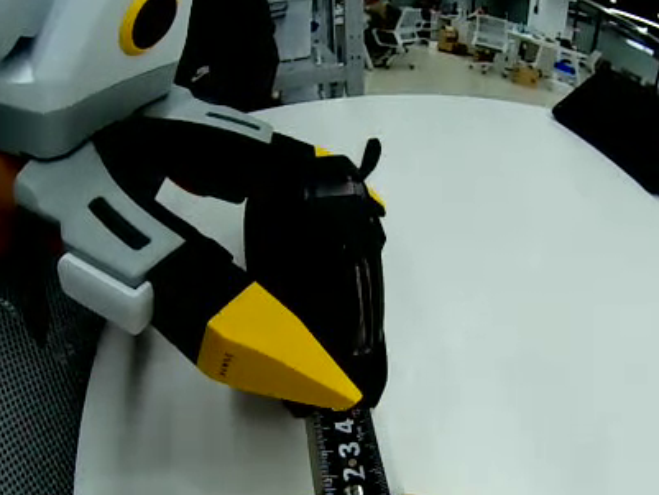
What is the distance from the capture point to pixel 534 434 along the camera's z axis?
0.384ft

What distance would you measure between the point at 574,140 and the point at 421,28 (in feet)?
12.192

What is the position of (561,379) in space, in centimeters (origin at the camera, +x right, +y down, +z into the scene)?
(11.5, 6.0, 13.5)

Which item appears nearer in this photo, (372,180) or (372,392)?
(372,392)

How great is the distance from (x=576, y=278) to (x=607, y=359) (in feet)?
0.202

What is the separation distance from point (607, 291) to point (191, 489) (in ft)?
0.865

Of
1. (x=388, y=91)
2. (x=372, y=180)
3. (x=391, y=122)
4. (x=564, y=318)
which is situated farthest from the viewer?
(x=388, y=91)

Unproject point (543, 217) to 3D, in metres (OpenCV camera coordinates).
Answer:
(0.163, -0.031, 0.235)

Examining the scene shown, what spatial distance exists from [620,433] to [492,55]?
418.5 cm

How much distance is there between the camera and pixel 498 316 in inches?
6.60

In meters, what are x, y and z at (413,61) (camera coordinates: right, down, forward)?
(0.840, -2.103, 3.397)

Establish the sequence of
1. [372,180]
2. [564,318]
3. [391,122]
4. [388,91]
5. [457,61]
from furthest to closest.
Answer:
[457,61], [388,91], [391,122], [372,180], [564,318]

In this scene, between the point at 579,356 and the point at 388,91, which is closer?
the point at 579,356

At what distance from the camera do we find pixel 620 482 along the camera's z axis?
0.292 ft

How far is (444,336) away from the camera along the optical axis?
0.528 feet

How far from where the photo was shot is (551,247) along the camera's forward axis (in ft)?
0.683

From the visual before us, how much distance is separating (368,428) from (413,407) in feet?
0.085

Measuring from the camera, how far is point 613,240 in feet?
0.709

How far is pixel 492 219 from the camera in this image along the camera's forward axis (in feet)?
0.759

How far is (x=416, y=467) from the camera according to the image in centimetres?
11.4

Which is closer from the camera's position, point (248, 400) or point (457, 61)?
point (248, 400)

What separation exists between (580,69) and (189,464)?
5.038 m

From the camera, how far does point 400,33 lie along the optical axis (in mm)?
2949
